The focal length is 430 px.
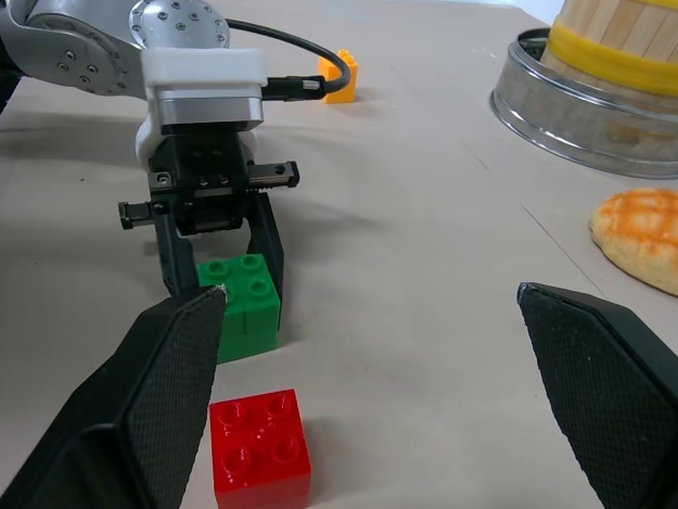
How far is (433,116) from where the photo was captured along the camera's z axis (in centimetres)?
42.5

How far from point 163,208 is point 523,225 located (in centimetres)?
24.2

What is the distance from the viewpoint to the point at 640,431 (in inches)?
2.50

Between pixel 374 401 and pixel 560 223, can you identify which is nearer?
pixel 374 401

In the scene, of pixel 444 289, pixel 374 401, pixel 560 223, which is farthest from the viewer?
pixel 560 223

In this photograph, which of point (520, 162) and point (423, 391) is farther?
point (520, 162)

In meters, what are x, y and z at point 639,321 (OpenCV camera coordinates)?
(0.051, 0.011, 0.074)

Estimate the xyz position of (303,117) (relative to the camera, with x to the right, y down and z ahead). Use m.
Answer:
(-0.032, -0.123, 0.385)

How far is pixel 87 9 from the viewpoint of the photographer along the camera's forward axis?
8.43 inches

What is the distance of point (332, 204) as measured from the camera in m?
0.298

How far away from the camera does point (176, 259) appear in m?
0.196

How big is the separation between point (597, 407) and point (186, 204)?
193 mm

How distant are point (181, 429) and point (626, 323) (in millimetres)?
77

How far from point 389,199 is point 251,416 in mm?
200

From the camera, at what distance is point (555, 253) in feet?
0.953

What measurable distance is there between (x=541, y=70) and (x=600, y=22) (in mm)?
55

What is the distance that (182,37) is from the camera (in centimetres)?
22.3

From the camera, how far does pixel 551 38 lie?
412 mm

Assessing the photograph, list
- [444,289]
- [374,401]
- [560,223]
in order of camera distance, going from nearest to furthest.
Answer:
[374,401]
[444,289]
[560,223]

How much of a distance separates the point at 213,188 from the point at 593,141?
351 millimetres

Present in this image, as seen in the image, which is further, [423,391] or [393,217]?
[393,217]

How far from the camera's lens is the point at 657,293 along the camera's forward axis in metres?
0.275

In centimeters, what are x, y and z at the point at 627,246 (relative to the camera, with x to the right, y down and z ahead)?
(19.2, -0.5, 28.7)
